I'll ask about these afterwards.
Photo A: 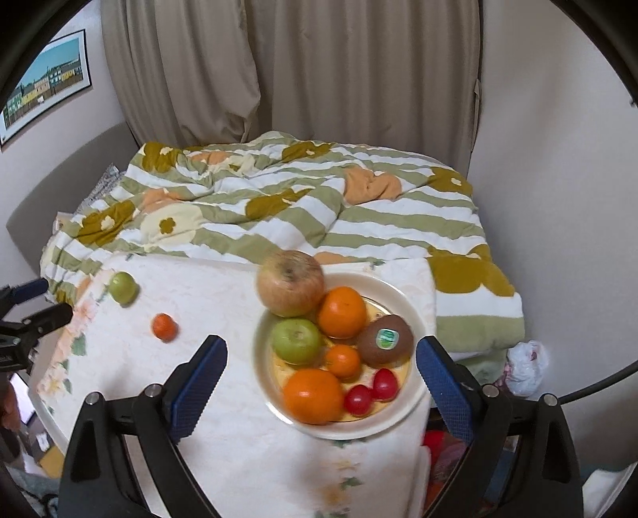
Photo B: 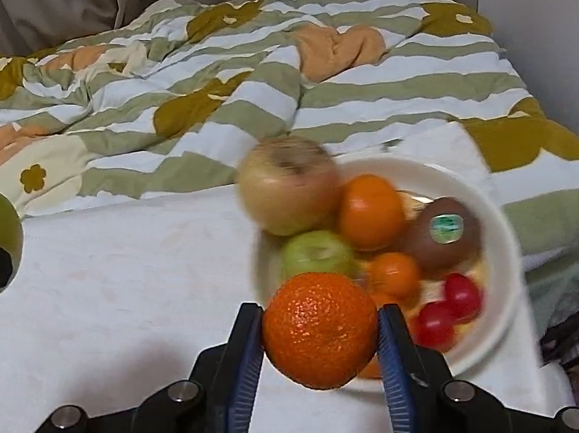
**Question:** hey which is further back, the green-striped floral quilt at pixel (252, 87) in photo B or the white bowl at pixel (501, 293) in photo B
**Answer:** the green-striped floral quilt

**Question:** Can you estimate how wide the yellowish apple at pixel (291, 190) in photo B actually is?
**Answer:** about 7.0 centimetres

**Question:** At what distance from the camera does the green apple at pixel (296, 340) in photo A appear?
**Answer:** about 23.3 centimetres

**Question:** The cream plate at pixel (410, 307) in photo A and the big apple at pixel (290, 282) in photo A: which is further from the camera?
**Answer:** the cream plate

